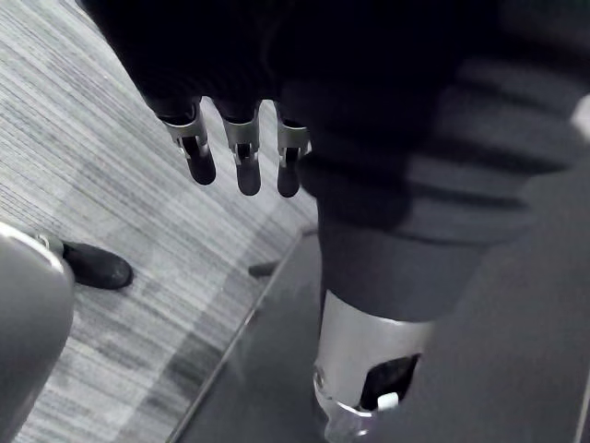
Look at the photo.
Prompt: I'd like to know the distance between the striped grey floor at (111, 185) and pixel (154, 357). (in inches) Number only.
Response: 13.1

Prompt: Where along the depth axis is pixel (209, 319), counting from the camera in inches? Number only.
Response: 22.7

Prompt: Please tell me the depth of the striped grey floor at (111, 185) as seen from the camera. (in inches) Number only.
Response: 20.1

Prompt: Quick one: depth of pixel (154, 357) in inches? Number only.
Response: 20.7

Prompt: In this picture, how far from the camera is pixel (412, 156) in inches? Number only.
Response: 1.8

